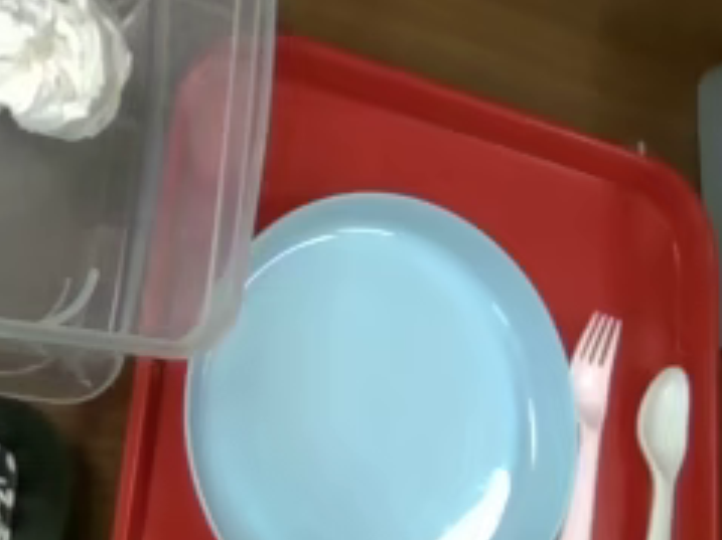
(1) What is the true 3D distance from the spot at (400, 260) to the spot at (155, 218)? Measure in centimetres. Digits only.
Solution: 11.4
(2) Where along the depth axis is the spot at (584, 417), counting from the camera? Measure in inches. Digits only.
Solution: 18.0
